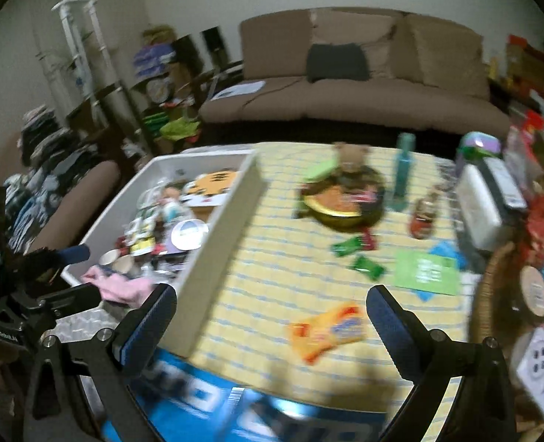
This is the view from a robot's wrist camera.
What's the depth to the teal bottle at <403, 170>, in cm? 33.9
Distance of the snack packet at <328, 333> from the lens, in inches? 10.7
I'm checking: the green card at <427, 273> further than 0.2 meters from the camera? Yes
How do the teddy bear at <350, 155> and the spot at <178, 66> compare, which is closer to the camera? teddy bear at <350, 155>
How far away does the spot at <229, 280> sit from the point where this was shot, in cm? 38.2
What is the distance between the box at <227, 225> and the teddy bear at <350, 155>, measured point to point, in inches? 9.3
